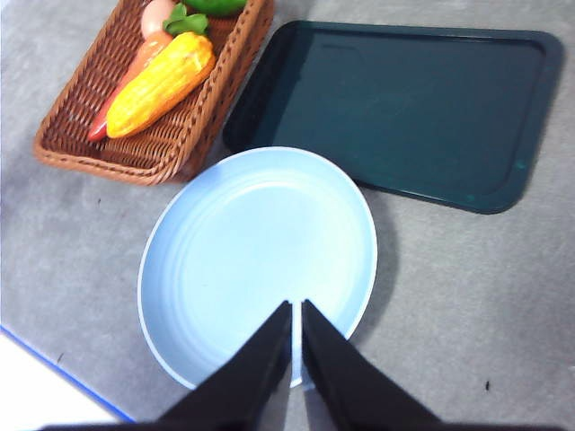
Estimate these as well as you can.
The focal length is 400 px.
> If the robot grabbed at the view's centre and missed the basket at (154, 147), which way should the next attempt move, right or left?
[A] left [B] right
[A] left
> In a smallest-to-largest lineup, would putting the tray at (429, 114) before the corn at (181, 67) be a mistake?
[A] no [B] yes
[B] yes
> If the photo were mistakenly rotated 180 degrees and then flipped left-to-right, which side of centre would the carrot at (158, 39) be on, right or left?
[A] left [B] right
[A] left
